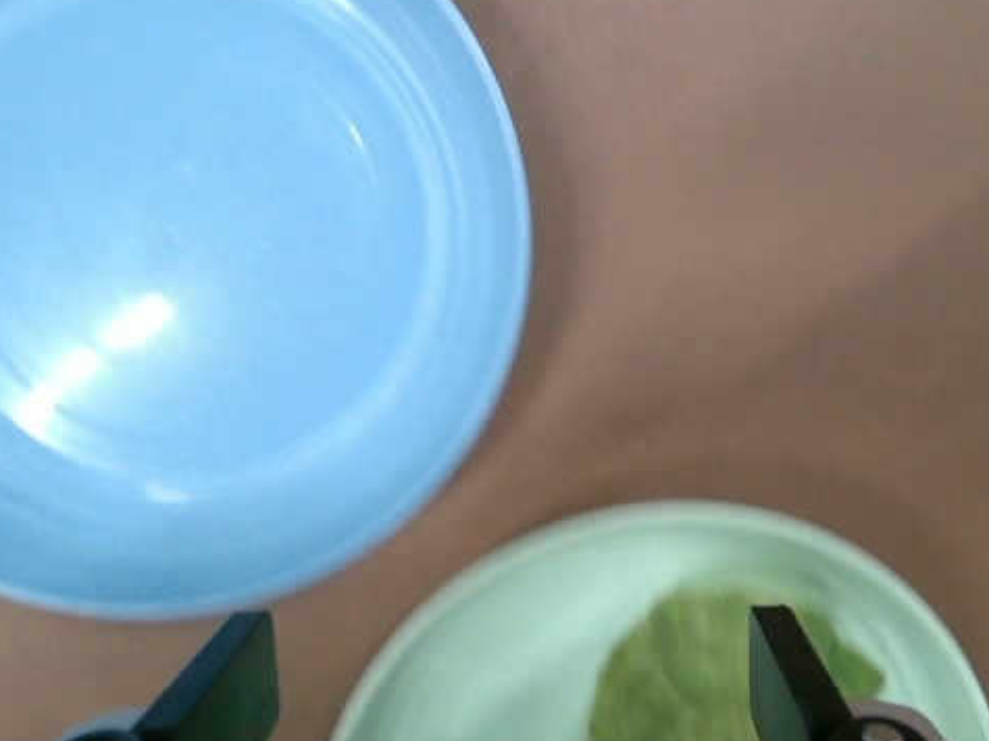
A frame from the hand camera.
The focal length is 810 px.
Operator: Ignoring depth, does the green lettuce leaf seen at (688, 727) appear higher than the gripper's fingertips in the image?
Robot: no
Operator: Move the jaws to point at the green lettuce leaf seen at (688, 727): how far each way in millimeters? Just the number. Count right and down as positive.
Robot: (46, 65)
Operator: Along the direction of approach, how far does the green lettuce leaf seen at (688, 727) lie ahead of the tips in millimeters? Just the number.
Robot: 61
